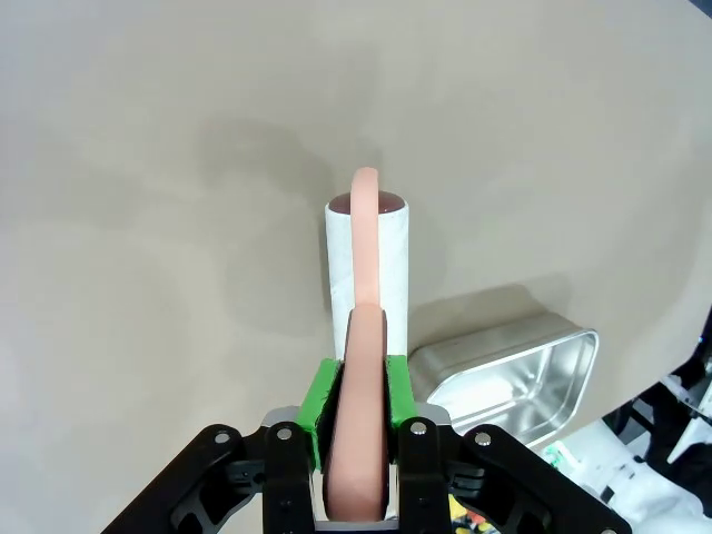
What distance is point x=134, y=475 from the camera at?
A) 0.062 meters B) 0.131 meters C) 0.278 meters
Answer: C) 0.278 meters
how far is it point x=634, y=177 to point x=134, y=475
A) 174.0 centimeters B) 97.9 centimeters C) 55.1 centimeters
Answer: C) 55.1 centimeters
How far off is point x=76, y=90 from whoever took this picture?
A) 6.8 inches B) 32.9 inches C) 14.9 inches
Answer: A) 6.8 inches
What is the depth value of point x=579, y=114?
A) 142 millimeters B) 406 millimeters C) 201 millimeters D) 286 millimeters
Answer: D) 286 millimeters
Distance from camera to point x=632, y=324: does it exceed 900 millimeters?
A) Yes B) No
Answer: B) No
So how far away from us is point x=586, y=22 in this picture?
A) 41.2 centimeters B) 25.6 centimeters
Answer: B) 25.6 centimeters
